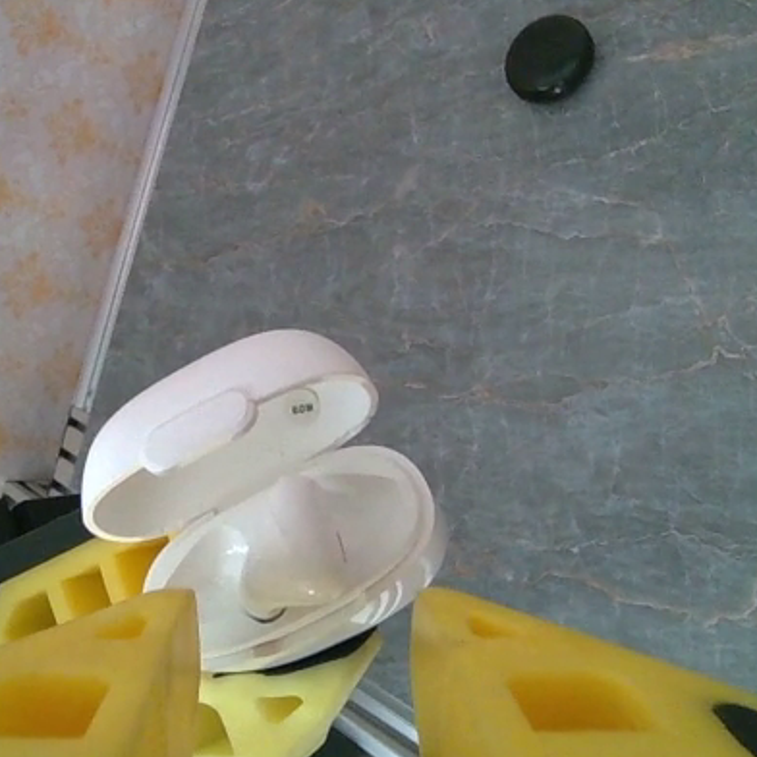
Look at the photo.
Question: Pulled directly away from the camera, would the small black round disc near <551, 56> lead the way ahead of the case lid near <277, 398>?
Answer: Yes

Question: False or true: from the camera, it is false that the case lid near <277, 398> is left of the small black round disc near <551, 56>?
Answer: False

Question: If the picture were gradually cropped from its right side, which of the small black round disc near <551, 56> or the case lid near <277, 398> would survive longer?
Answer: The case lid

Question: With a depth crop keeping only points farther than some threshold, which of the case lid near <277, 398> or the small black round disc near <551, 56> could be kept while the other is removed?
Answer: The small black round disc

